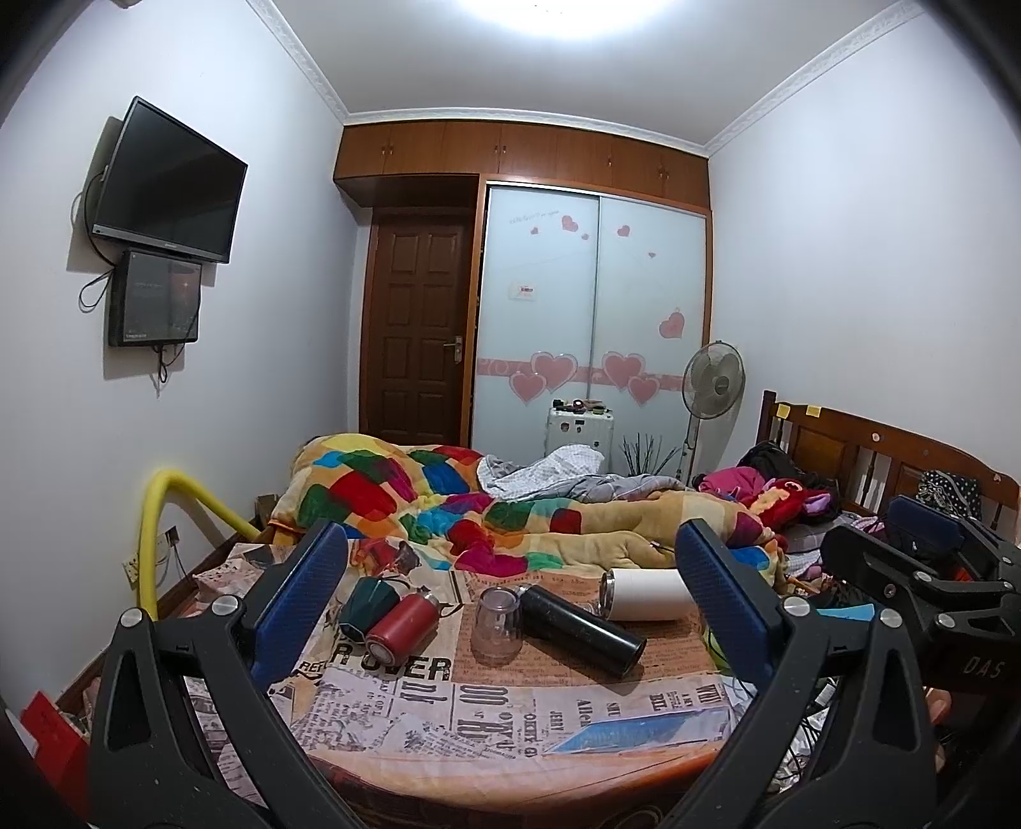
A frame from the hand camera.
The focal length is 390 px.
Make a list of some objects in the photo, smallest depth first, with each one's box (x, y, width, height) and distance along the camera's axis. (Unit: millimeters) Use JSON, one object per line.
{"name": "red bottle", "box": [365, 587, 75, 79], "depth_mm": 419}
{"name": "black tumbler", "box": [520, 585, 127, 94], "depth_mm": 432}
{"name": "clear glass cup", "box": [471, 587, 51, 79], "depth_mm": 458}
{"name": "dark green cup", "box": [338, 576, 61, 68], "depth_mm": 479}
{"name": "colorful patchwork blanket", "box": [271, 434, 512, 149], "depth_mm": 1150}
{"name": "electric fan", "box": [677, 341, 68, 144], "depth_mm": 1888}
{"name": "brown wooden door", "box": [334, 124, 57, 54], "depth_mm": 2087}
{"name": "brown wooden door", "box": [384, 121, 61, 53], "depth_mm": 2101}
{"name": "brown wooden door", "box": [438, 121, 63, 52], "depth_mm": 2114}
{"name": "brown wooden door", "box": [499, 122, 61, 56], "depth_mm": 2128}
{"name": "white suitcase", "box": [544, 406, 70, 66], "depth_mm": 2139}
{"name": "brown wooden door", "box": [554, 128, 58, 58], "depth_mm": 2143}
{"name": "brown wooden door", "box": [611, 137, 52, 59], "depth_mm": 2161}
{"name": "brown wooden door", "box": [661, 148, 49, 61], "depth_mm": 2182}
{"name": "brown wooden door", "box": [361, 217, 111, 228], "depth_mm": 2920}

